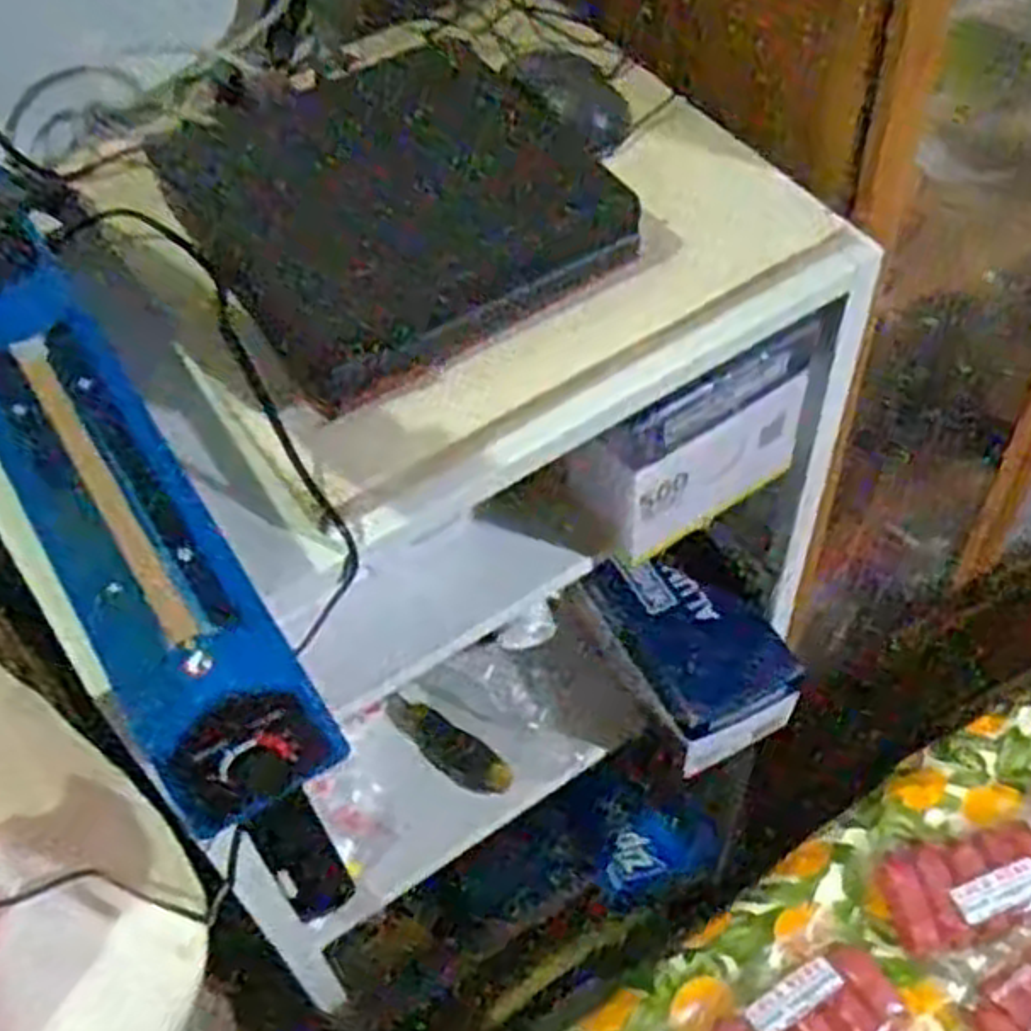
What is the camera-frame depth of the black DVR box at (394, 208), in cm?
66.0
